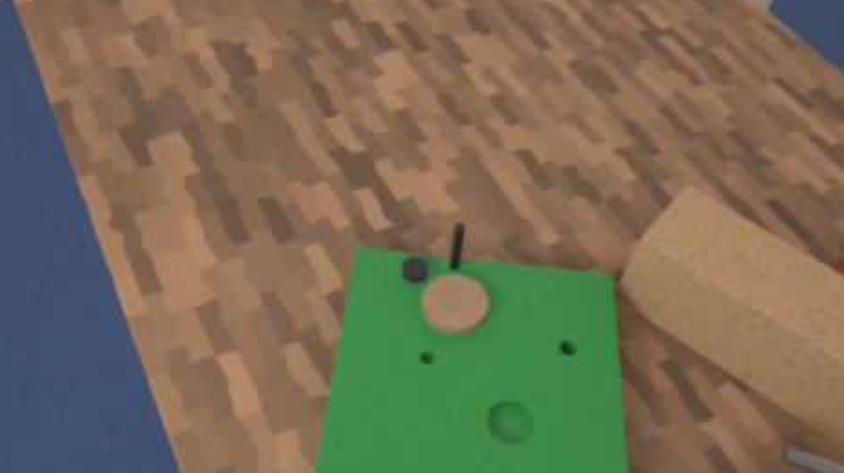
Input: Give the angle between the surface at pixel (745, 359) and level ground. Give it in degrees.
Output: 90°
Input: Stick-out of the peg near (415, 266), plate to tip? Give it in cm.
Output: 0.7 centimetres
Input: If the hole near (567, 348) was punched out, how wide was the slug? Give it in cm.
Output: 1.2 centimetres
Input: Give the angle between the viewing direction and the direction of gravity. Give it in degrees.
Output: 40°
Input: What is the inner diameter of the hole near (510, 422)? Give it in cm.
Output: 3.1 centimetres
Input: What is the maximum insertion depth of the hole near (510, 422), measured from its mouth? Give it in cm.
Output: 0.7 centimetres
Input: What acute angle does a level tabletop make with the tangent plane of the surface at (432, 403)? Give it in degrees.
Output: 0°
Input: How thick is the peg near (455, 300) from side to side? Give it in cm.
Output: 4.7 centimetres
